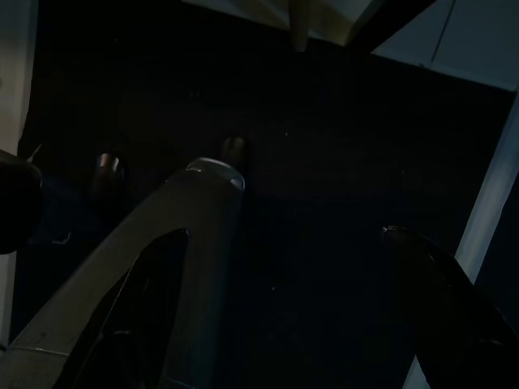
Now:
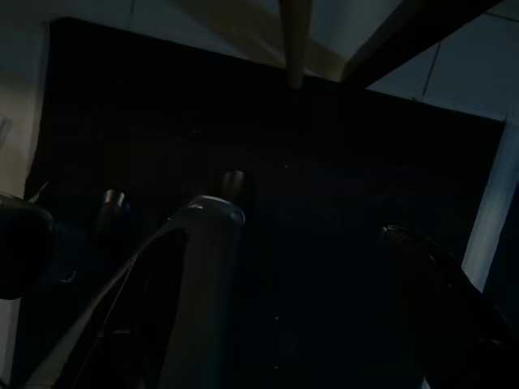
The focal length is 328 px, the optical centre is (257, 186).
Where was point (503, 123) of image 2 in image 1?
[514, 93]
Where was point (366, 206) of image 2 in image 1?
[367, 177]
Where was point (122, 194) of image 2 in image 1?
[116, 159]
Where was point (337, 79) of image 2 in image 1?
[343, 43]
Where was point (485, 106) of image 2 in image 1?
[496, 75]
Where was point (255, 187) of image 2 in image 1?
[254, 155]
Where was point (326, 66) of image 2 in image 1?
[331, 28]
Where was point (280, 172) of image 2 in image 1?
[280, 139]
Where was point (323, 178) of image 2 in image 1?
[324, 147]
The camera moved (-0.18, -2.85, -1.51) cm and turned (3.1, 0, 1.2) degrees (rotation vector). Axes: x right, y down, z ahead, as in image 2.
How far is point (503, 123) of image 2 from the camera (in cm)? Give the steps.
Same point in image 1: (514, 93)
Lens distortion: small
With the camera's turn undone = (514, 93) rotated by (-3.1, 0, -1.2) degrees = (509, 107)
Disparity in y = 107 − 123 = -16 px
Pixels from centre = 107 − 186 = -79 px
Depth = (focal length × move down − pixels from centre × move ahead) ÷ disparity = (328 × (-2.85) − (-79) × (-1.51)) ÷ (-16) = (-934.8 − 119.29) ÷ (-16) = -1054.09 ÷ (-16) = 65.9 cm
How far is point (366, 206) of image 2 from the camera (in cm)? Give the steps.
Same point in image 1: (367, 177)
Lens distortion: small
With the camera's turn undone = (367, 177) rotated by (-3.1, 0, -1.2) degrees = (367, 192)
Disparity in y = 192 − 206 = -14 px
Pixels from centre = 192 − 186 = 6 px
Depth = (focal length × move down − pixels from centre × move ahead) ÷ disparity = (328 × (-2.85) − 6 × (-1.51)) ÷ (-14) = (-934.8 − (-9.06)) ÷ (-14) = -925.74 ÷ (-14) = 66.1 cm
